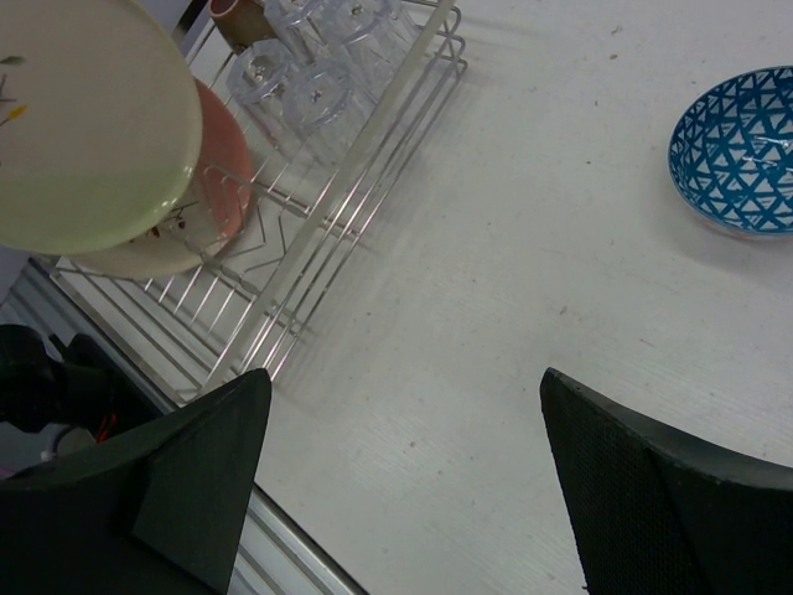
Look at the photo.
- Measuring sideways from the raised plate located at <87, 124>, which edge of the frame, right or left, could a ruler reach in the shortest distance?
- left
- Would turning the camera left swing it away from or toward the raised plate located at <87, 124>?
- toward
